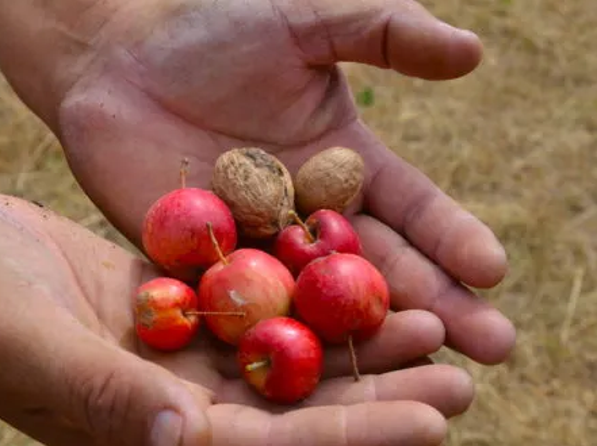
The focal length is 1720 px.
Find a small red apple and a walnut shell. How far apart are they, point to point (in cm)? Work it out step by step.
Small red apple: at (341, 299), depth ≈ 54.9 cm
Walnut shell: at (255, 191), depth ≈ 60.0 cm
Gap across the image ≈ 4.4 cm
Depth gap = 60.0 − 54.9 = 5.1 cm
Straight-line distance = √(gap across the image² + depth gap²) = √(4.4² + 5.1²) = 6.7 cm
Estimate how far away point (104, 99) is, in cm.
60.0
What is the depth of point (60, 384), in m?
0.467
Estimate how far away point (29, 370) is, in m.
0.471
